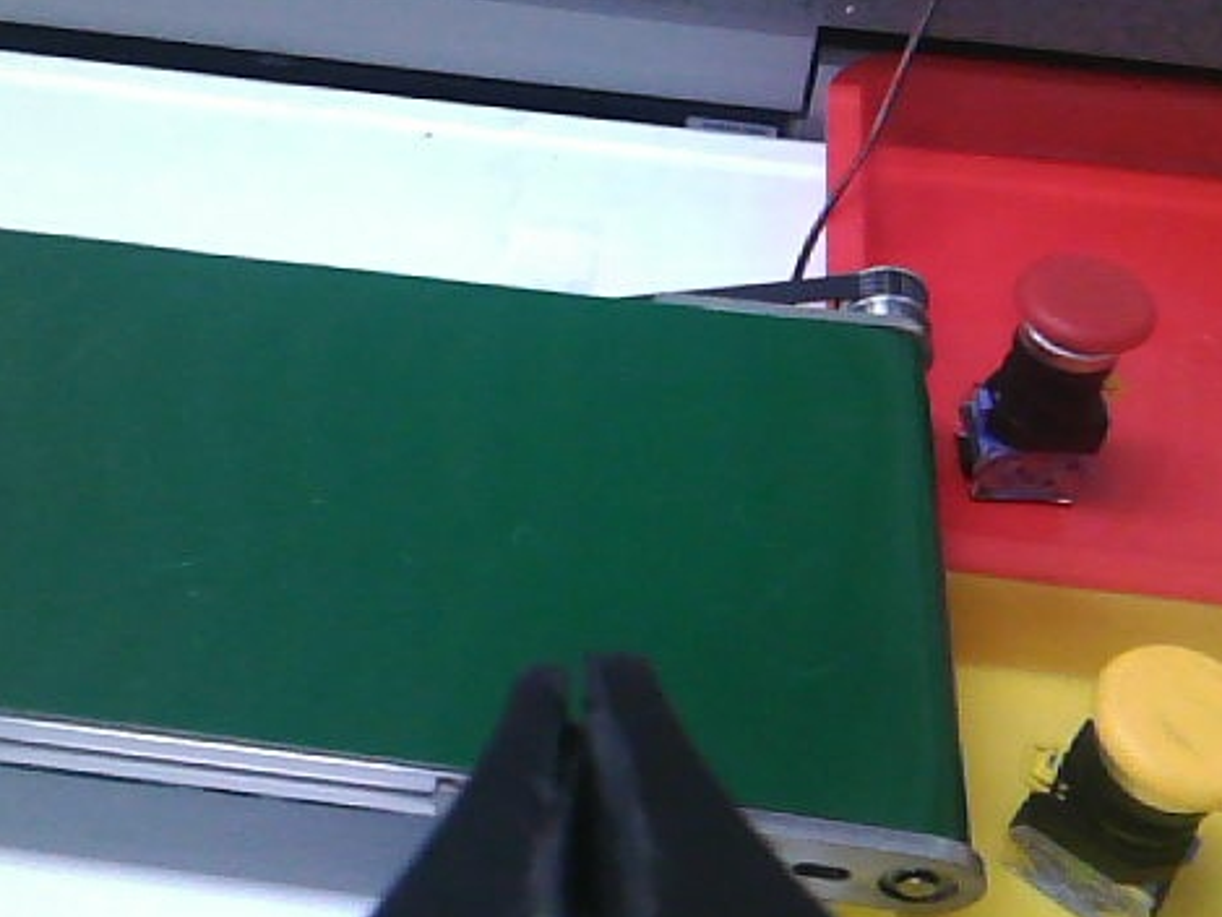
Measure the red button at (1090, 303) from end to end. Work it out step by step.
Real span ≈ 3.7 cm
Endpoints: (1017, 303), (1152, 303)
Apparent span = 1152 − 1017 = 135 px
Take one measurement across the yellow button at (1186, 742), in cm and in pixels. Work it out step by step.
Real span ≈ 3.6 cm
Endpoints: (1186, 649), (1186, 811)
Apparent span = 811 − 649 = 162 px
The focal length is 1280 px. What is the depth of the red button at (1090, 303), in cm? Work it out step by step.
Distance from the camera = focal length × real span ÷ apparent span = 1280 × 3.7 ÷ 135 = 35.1 cm
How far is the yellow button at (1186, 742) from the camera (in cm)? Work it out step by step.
Distance from the camera = focal length × real span ÷ apparent span = 1280 × 3.6 ÷ 162 = 28.4 cm
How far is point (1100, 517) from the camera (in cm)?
40.5
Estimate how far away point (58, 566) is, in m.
0.297
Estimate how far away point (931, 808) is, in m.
0.265
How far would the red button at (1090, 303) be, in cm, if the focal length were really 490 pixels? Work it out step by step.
Distance from the camera = focal length × real span ÷ apparent span = 490 × 3.7 ÷ 135 = 13.4 cm
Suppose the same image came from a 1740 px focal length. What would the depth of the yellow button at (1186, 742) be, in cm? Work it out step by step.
Distance from the camera = focal length × real span ÷ apparent span = 1740 × 3.6 ÷ 162 = 38.7 cm
